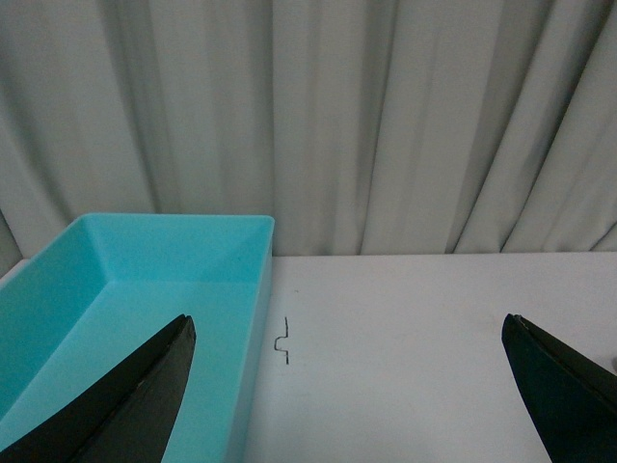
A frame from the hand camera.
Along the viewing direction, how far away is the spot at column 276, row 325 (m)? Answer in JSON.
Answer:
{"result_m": 0.452}
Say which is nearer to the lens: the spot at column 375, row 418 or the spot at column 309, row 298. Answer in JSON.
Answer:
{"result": "spot at column 375, row 418"}
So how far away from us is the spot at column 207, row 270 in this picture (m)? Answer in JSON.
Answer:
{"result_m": 0.506}
